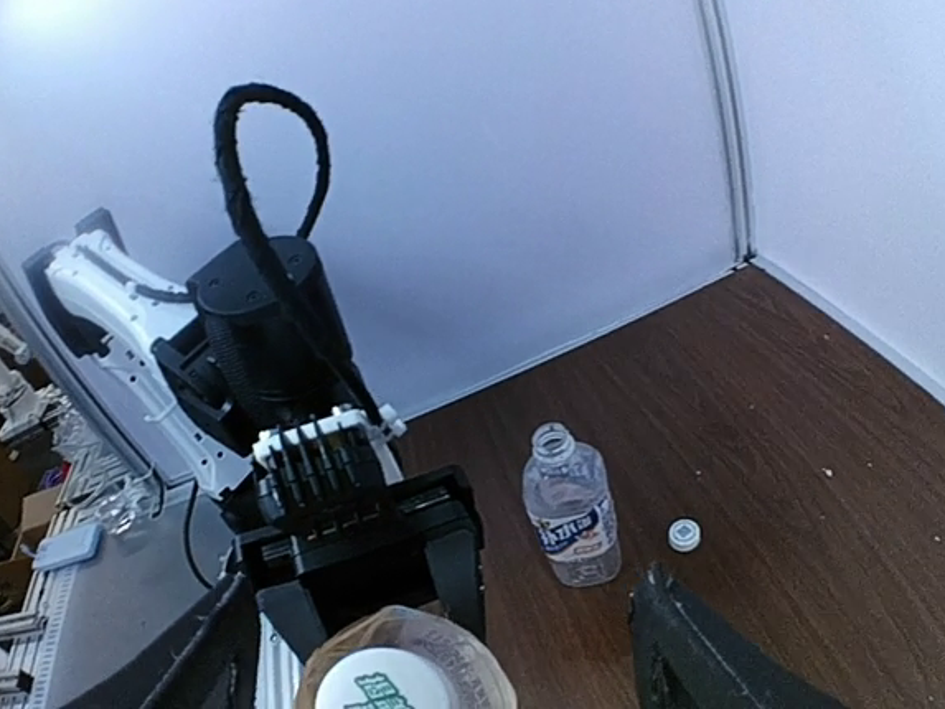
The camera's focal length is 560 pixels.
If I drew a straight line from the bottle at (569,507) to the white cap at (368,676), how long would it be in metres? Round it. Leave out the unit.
0.33

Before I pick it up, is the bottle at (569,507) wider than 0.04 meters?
Yes.

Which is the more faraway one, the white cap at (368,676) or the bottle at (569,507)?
bottle

